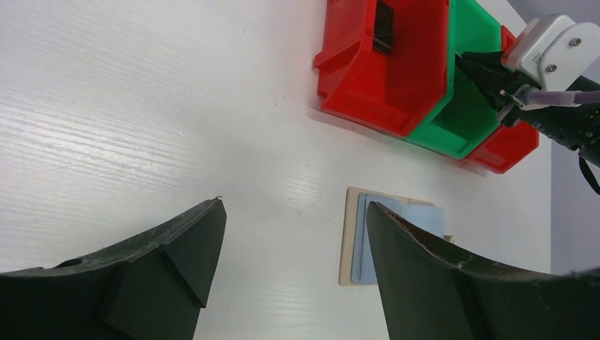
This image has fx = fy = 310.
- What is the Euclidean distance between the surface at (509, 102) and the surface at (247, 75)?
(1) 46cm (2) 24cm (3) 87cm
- 2
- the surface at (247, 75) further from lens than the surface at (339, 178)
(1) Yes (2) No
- 2
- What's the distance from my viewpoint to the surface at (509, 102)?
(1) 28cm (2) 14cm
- 1
